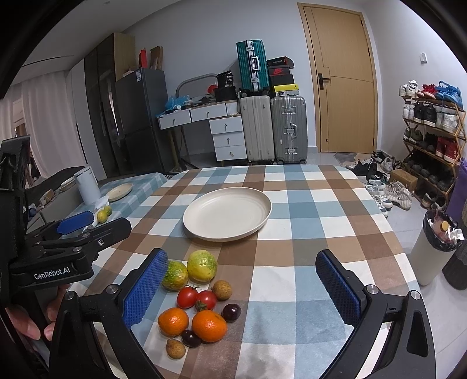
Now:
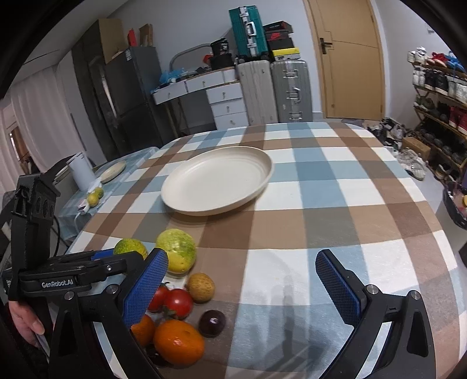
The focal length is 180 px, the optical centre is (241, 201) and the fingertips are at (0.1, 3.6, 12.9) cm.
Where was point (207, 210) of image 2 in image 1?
[222, 237]
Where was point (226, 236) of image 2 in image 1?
[237, 257]
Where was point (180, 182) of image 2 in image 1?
[198, 213]
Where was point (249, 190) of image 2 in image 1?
[254, 224]
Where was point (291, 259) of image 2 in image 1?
[283, 273]
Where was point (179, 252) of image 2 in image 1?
[207, 266]
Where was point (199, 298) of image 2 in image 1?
[222, 296]
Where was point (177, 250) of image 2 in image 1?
[206, 264]
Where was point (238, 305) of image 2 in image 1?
[248, 302]
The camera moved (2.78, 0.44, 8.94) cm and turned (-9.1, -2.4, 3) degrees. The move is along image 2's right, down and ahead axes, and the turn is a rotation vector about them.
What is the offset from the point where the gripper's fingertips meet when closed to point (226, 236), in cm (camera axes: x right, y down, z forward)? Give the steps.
In image 1: (237, 257)
Lens distortion: small
Corrected for the turn = (237, 257) rotated by (9.1, 2.4, -3) degrees = (247, 227)
Shift in x = 247 - 226 = 21 px
Pixels from centre = 247 - 241 = 6 px
Depth = (focal length * move right - pixels from centre * move ahead) / shift = (180 * 2.78 - 6 * 8.94) / 21 = (500.4 - 53.64) / 21 = 446.76 / 21 = 21.3 cm
Right of the camera = (x - centre x) * depth / focal length = (226 - 241) * 21.3 / 180 = -1.8 cm
Down from the camera = (y - centre y) * depth / focal length = (236 - 201) * 21.3 / 180 = 4.1 cm
Offset = (right, down, depth) - fingertips = (-1.8, 4.1, 21.3) - (0.1, 3.6, 12.9) = (-1.9, 0.5, 8.4) cm
If I closed now, would that point be between the fingertips? no
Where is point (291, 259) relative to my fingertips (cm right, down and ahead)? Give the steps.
In image 1: (283, 273)
Lens distortion: too large to triangulate
Depth ~ 17.3 cm
Right of the camera ~ 5.1 cm
Down from the camera ~ 5.9 cm
Offset = (right, down, depth) - fingertips = (5.1, 5.9, 17.3) - (0.1, 3.6, 12.9) = (5.0, 2.3, 4.4) cm
If I closed now, would that point be between the fingertips? no
